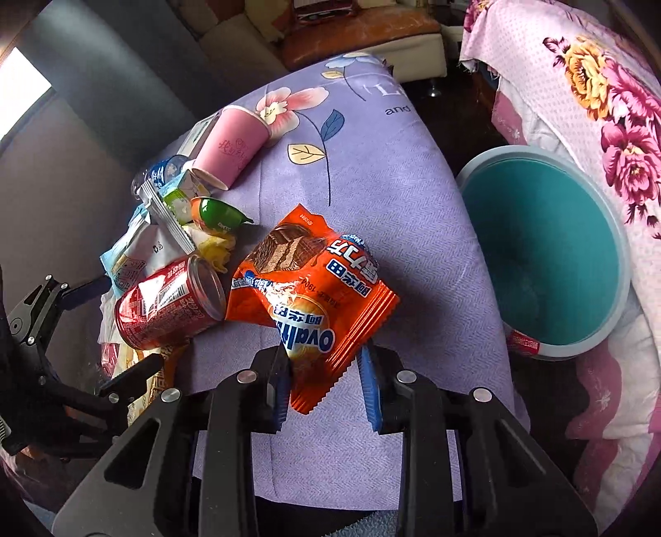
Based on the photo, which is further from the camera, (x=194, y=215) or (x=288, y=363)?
(x=194, y=215)

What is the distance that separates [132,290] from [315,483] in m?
0.20

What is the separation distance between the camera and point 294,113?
0.29 m

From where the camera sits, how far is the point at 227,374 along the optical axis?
18.0cm

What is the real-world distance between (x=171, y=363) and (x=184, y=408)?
167 mm

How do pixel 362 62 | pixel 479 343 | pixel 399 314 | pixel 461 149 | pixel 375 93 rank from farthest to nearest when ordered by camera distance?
pixel 461 149 > pixel 362 62 > pixel 375 93 > pixel 399 314 > pixel 479 343

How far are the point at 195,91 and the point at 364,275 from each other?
81.2cm

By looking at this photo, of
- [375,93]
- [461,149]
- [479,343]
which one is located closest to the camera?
[479,343]

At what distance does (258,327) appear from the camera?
18.6cm

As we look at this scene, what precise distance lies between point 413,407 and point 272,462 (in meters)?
0.14

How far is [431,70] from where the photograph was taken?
2.446 feet

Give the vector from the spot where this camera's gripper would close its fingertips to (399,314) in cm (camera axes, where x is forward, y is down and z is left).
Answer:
(2.2, -0.7, -4.4)

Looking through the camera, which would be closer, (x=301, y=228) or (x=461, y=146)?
(x=301, y=228)

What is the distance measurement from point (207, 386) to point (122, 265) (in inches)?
5.04

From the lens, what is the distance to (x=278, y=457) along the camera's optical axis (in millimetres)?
138

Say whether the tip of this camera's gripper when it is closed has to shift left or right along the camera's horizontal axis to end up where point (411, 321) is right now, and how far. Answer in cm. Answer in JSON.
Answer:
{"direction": "right", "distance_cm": 5.1}

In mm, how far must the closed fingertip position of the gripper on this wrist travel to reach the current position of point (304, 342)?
33

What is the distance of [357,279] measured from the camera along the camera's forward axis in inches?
4.16

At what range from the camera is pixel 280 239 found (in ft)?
0.43

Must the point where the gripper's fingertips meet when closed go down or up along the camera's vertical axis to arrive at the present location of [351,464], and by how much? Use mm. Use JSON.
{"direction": "down", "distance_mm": 87}

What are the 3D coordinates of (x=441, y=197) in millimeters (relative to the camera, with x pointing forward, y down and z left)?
(169, -51, -85)

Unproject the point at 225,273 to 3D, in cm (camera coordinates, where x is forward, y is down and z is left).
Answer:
(22.0, 0.6, 9.2)

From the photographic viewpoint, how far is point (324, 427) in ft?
0.45

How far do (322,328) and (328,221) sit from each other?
11.5 cm

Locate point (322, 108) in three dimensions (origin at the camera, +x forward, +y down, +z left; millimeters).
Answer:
(277, -201, 5)

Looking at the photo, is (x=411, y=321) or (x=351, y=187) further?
(x=351, y=187)

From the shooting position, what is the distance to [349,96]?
270mm
